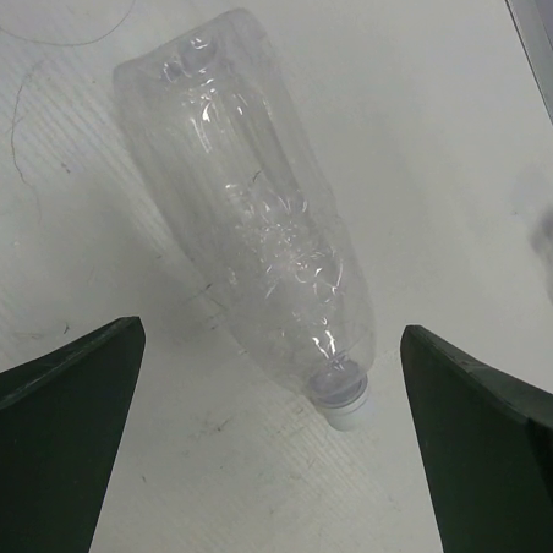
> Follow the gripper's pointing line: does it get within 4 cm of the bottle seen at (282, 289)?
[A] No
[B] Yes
A
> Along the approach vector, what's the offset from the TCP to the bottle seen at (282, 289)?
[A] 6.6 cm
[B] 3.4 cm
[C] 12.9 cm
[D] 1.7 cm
A
